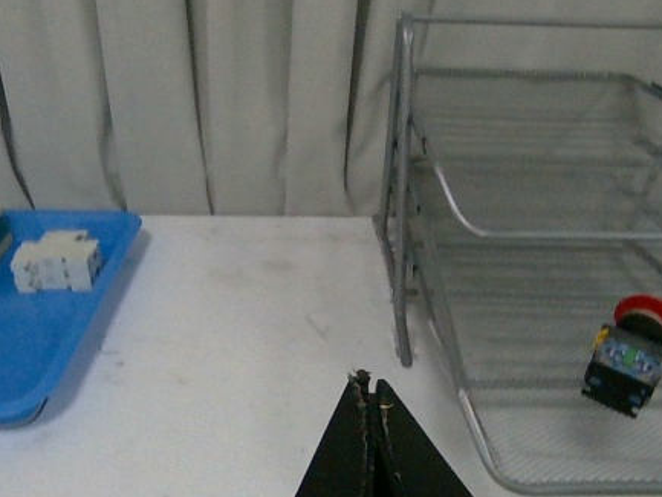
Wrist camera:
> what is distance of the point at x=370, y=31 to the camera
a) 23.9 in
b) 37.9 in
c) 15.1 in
a)
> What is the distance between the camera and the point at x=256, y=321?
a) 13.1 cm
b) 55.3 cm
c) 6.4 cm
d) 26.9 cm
b)
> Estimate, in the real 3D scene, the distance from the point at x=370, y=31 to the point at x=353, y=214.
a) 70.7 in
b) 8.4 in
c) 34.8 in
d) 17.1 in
b)
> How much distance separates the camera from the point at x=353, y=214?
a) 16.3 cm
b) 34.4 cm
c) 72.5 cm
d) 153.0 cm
c)
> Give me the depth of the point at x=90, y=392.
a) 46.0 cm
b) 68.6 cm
a)
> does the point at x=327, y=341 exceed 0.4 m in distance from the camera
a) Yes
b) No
a)
